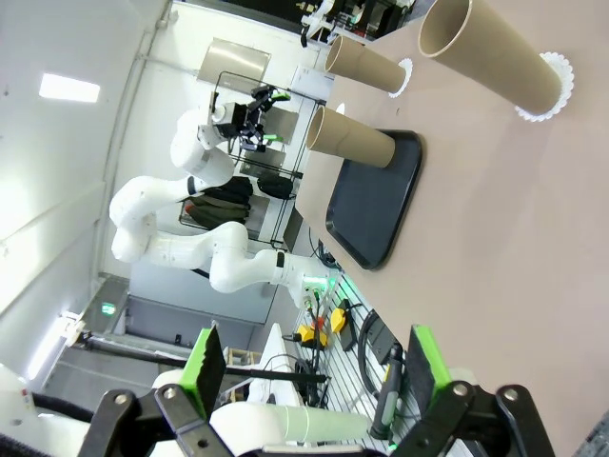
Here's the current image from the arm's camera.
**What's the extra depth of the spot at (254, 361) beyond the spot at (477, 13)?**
The additional distance from the camera to the spot at (254, 361), beyond the spot at (477, 13), is 3.27 m.

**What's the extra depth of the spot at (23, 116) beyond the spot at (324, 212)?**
The additional distance from the camera to the spot at (23, 116), beyond the spot at (324, 212), is 0.71 m.

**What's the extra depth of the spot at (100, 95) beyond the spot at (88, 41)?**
The additional distance from the camera to the spot at (100, 95), beyond the spot at (88, 41), is 0.66 m.

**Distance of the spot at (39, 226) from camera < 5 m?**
Yes

